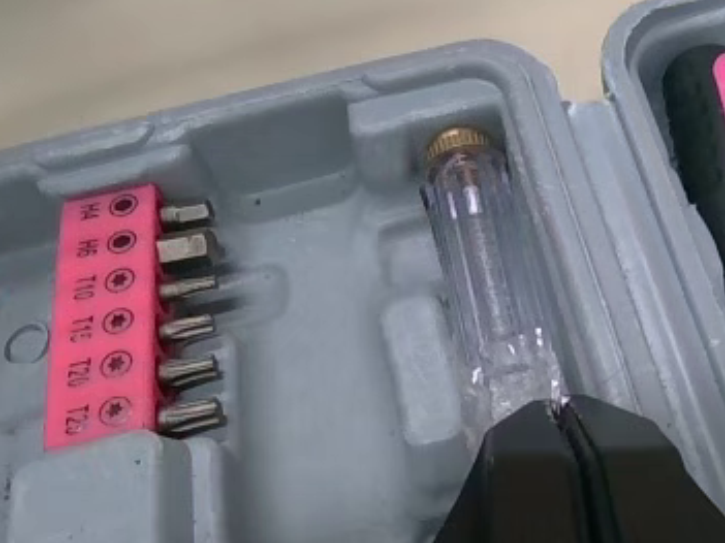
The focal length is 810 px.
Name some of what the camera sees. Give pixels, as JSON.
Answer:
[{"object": "clear driver handle", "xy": [488, 294]}]

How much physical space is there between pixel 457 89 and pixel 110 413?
0.074 metres

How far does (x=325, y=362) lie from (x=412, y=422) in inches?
0.79

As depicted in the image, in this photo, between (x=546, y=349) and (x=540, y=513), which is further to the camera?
(x=546, y=349)

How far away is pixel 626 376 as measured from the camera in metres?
0.103

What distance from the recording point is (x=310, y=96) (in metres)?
0.142

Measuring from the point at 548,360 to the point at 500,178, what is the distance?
3.5cm

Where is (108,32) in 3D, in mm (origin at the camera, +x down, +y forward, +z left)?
(-54, 198, 57)

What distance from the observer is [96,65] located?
0.192 meters

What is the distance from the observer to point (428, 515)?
0.110 meters

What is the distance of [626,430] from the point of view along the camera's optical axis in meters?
0.086

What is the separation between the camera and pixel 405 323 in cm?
12.2

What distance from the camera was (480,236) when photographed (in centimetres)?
12.8

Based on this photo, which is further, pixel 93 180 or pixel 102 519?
pixel 93 180

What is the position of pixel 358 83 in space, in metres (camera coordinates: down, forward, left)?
(-0.031, 0.141, 0.000)

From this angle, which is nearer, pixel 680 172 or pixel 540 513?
pixel 540 513

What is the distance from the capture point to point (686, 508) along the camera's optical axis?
0.229ft
